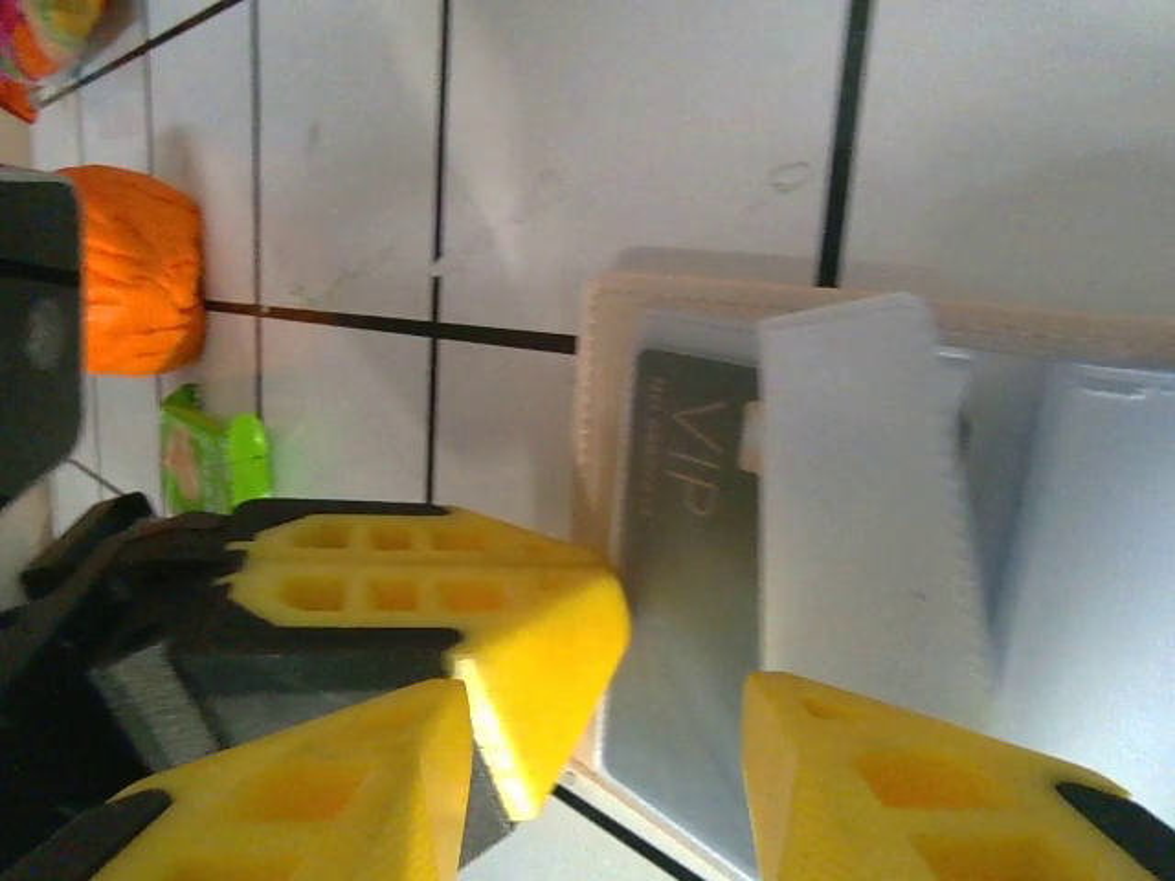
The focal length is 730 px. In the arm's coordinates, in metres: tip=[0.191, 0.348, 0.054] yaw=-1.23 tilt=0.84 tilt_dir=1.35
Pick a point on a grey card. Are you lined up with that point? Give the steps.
Grey card: at (691, 551)
Spot straight below the gripper: (741, 651)
Gap right in the picture ≈ -0.010 m
Gap up in the picture ≈ 0.015 m
Picture right, in the arm's axes = (cos(yaw), sin(yaw)) = (cos(-1.23), sin(-1.23)) = (0.334, -0.942)
Picture up, in the arm's axes = (-sin(yaw), cos(yaw)) = (0.942, 0.334)
Move = gap right × picture right + gap up × picture up = -0.010 × (0.334, -0.942) + 0.015 × (0.942, 0.334) = (0.011, 0.014) m
Target = tip + move = (0.191, 0.348) + (0.011, 0.014) = (0.202, 0.362) m
Length of the move = √(0.011² + 0.014²) = 0.018 m
Lined up (within 0.02 m)? 0.018 < 0.02, so yes
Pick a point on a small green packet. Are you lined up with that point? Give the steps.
Small green packet: at (213, 459)
Spot straight below the gripper: (741, 651)
Gap right in the picture ≈ -0.197 m
Gap up in the picture ≈ 0.024 m
Picture right, in the arm's axes = (cos(yaw), sin(yaw)) = (cos(-1.23), sin(-1.23)) = (0.334, -0.942)
Picture up, in the arm's axes = (-sin(yaw), cos(yaw)) = (0.942, 0.334)
Move = gap right × picture right + gap up × picture up = -0.197 × (0.334, -0.942) + 0.024 × (0.942, 0.334) = (-0.043, 0.194) m
Target = tip + move = (0.191, 0.348) + (-0.043, 0.194) = (0.148, 0.542) m
Length of the move = √((-0.043)² + 0.194²) = 0.199 m
Lined up (within 0.02 m)? 0.199 ≥ 0.02, so no
